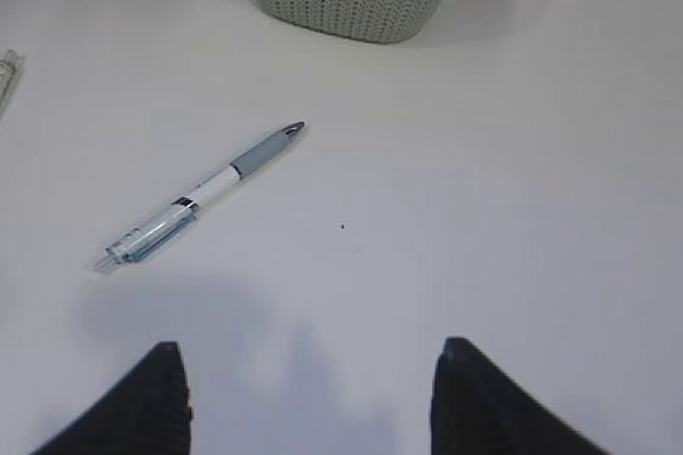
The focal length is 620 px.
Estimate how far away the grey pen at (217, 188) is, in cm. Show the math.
Real size ≈ 14.0 cm
Edge pixels: (100, 270), (300, 131)
Size in pixels = √((300 - 100)² + (270 - 131)²) = 244 px
Depth = focal length · real size / size in pixels = 620 · 14.0 / 244 = 35.6 cm
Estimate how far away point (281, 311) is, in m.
0.33
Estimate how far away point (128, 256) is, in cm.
32.9
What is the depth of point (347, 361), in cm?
31.8
